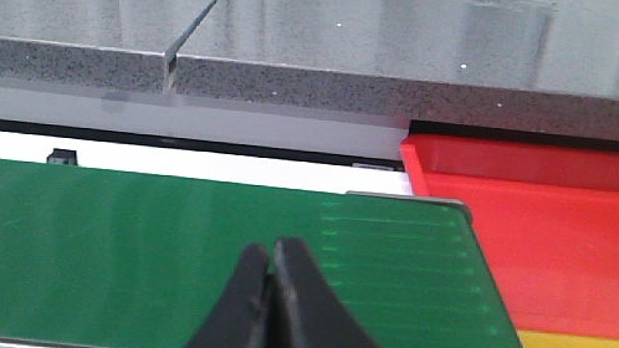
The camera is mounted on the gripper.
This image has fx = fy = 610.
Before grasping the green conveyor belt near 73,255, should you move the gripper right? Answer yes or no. no
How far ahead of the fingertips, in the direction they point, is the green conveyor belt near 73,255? 17.0 cm
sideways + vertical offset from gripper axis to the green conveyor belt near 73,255 left 10.2 cm, then down 10.2 cm
